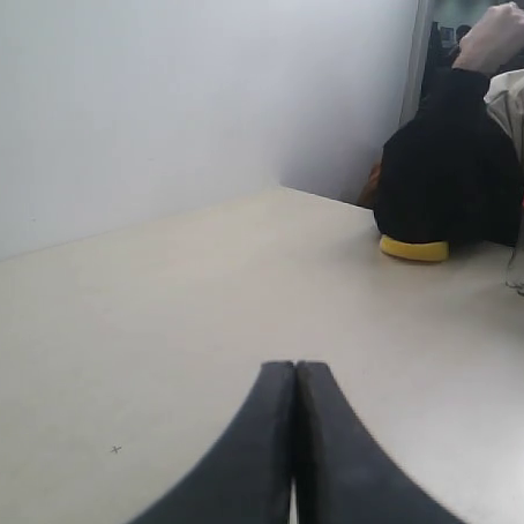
In this image, the depth of the black sleeve is roughly 0.809 metres.
To fit around the black sleeve, the fingers should spread 0.219 metres.
